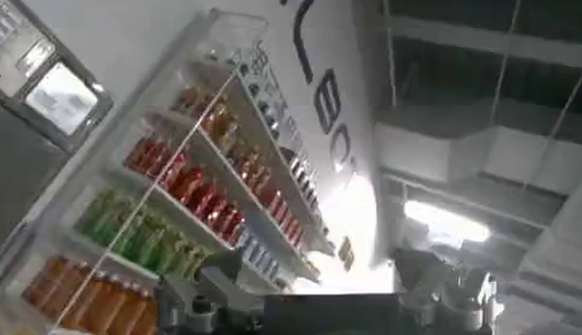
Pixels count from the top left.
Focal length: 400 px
> Tell me how far into the scene pixel (177, 84) sits, measured from the camera. A rough figure will do.
1.9 metres
> From the camera, how far is pixel (145, 298)? A rough figure will do.
1.9 metres
> In this picture, how far from the camera is pixel (168, 3)? A rough figure will do.
1.8 metres
> Find the distance between pixel (145, 298) and pixel (131, 28). A rough figure will do.
1.2 metres
> I need to know: is pixel (131, 28) nearer the camera than pixel (484, 98) is?
Yes
